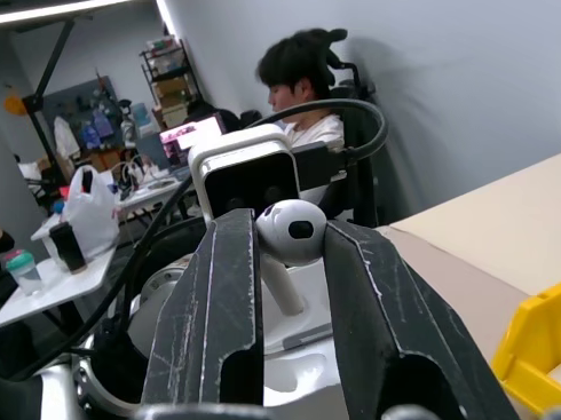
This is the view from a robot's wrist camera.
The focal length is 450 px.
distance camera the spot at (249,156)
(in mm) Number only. 200
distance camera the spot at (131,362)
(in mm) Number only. 292
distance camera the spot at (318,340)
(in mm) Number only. 482
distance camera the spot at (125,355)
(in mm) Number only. 289
